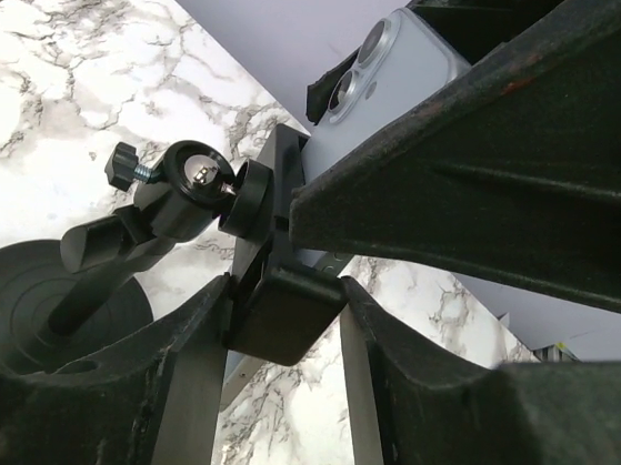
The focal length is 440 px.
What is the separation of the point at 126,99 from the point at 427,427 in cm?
38.4

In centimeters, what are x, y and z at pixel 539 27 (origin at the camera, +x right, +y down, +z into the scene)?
(4.0, -3.6, 7.5)

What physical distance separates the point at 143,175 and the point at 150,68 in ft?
1.021

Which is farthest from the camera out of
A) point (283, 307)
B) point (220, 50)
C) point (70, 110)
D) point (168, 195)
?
point (220, 50)

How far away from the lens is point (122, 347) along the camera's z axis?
86 millimetres

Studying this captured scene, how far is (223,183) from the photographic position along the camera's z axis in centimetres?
14.3

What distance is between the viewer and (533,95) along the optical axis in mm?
77

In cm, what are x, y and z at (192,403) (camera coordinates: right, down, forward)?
(-2.4, 3.5, 8.8)

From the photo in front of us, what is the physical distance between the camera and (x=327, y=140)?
0.478 ft

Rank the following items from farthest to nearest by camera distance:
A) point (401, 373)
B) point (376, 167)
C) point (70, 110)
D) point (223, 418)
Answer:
point (70, 110), point (223, 418), point (376, 167), point (401, 373)

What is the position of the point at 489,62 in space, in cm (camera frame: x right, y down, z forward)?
(3.2, -3.1, 7.8)

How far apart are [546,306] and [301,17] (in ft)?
1.564

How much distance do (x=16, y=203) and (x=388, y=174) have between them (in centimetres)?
27.7

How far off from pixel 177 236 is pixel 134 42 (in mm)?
338

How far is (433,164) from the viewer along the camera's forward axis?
0.087m

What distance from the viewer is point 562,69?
0.241 feet

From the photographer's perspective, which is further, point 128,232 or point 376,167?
point 128,232

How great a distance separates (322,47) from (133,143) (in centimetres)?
24.1

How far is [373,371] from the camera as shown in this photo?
7.3cm

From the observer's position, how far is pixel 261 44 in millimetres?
498

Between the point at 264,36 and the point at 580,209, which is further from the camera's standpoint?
the point at 264,36

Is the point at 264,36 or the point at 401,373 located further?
the point at 264,36

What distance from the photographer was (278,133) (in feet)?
0.546
